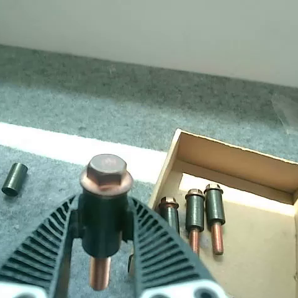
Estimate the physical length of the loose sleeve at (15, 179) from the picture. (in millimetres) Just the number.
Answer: 38
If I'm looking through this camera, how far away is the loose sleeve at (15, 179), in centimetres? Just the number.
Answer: 30.5
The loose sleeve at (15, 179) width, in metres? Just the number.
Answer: 0.018
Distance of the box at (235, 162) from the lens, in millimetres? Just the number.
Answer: 315
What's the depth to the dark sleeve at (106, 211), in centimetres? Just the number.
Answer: 11.0
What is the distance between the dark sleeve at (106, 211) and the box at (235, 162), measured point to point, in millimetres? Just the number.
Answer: 246
